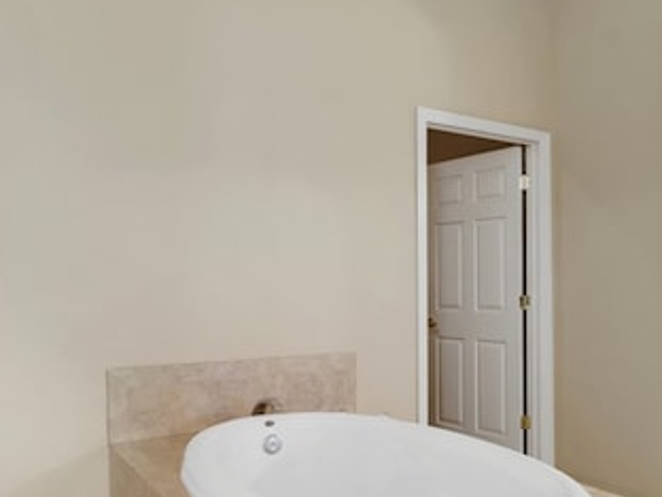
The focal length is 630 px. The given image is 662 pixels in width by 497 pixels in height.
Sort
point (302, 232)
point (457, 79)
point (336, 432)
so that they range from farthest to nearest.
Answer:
1. point (457, 79)
2. point (302, 232)
3. point (336, 432)

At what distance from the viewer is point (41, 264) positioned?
2.29 metres

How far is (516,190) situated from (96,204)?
86.0 inches

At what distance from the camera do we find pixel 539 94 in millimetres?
3530

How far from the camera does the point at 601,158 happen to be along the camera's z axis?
325 cm

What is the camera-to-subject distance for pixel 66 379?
7.53ft

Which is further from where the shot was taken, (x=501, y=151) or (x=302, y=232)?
(x=501, y=151)

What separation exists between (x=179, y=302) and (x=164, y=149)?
22.4 inches

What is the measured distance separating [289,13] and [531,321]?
198 centimetres

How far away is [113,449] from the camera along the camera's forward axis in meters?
2.29

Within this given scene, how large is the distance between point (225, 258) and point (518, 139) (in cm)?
177

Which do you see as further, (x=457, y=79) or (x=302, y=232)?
(x=457, y=79)

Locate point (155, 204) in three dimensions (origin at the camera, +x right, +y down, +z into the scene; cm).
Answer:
(-63, -15, 248)

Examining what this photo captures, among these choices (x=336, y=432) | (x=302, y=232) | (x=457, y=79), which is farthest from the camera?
(x=457, y=79)

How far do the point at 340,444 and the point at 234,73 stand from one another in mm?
1508

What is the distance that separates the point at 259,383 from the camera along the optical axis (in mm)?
2595

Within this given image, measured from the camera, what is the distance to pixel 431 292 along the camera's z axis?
415 centimetres

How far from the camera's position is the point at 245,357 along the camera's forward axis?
2593 mm

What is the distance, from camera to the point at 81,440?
230 centimetres

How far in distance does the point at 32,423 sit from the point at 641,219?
2.76 meters

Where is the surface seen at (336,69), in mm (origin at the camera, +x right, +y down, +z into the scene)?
(39, -769, 2896)

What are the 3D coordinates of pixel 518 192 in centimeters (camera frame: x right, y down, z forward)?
(106, -31, 351)

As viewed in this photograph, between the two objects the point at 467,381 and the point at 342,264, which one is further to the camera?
the point at 467,381
